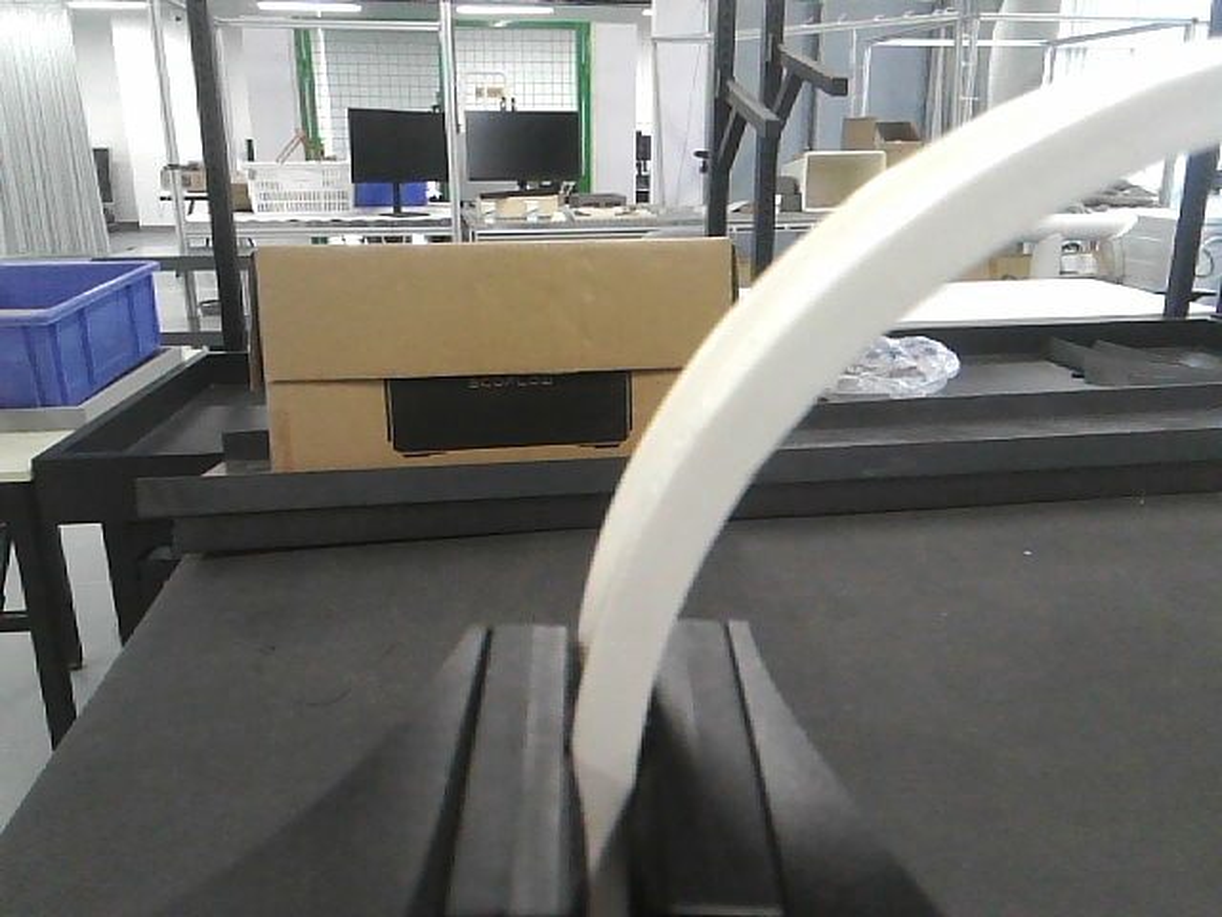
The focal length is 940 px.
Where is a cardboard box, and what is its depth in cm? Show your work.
Location: (489, 352)
Opposite edges: (493, 242), (498, 460)
Size in pixels = sqrt((498 - 493)^2 + (460 - 242)^2) = 218 px
Actual size: about 20.8 cm
Distance = focal length * actual size / size in pixels = 940 * 20.8 / 218 = 89.7 cm
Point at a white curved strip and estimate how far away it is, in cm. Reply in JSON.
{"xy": [965, 195], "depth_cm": 7.6}
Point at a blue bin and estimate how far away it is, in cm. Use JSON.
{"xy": [79, 319], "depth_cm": 140.8}
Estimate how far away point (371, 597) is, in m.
0.813
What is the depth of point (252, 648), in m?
0.735
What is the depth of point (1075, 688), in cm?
67.5
